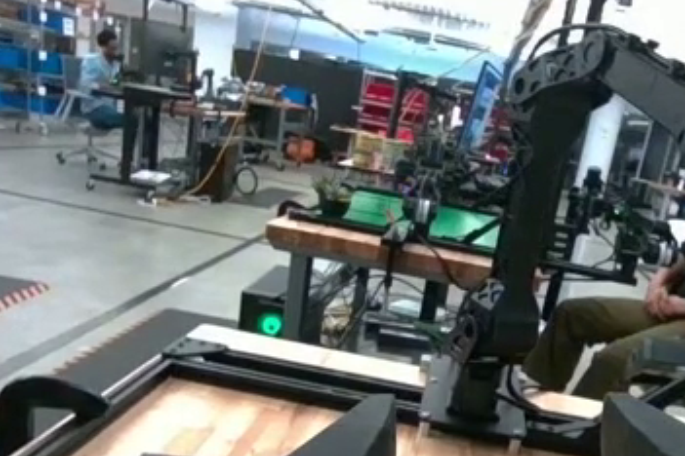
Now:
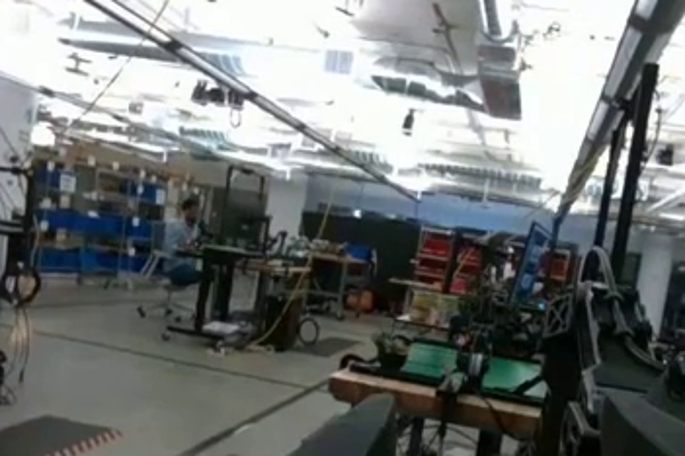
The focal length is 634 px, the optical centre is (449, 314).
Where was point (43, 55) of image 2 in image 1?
out of view
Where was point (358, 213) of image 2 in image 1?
[294, 53]
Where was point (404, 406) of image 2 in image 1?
[348, 254]
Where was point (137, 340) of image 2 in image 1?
[58, 188]
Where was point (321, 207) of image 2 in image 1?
[253, 45]
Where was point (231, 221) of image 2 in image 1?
[151, 55]
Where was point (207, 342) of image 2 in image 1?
[137, 191]
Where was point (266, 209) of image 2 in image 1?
[191, 44]
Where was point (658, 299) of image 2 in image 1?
[606, 152]
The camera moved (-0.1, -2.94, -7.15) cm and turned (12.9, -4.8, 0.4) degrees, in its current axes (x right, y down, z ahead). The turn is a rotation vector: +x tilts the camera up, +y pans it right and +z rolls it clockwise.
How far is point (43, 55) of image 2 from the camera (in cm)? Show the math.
Same point in image 1: out of view, so can't triangulate
Depth by eye ≈ 499.6 cm
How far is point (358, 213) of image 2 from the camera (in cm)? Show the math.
Same point in image 1: (294, 53)
Lens distortion: small
With the camera's turn undone = (294, 53) rotated by (-12.9, 4.8, -0.4) degrees = (356, 212)
Disparity in x = 356 − 358 = -2 px, too small to triangulate
Depth by eye ≈ 613.7 cm
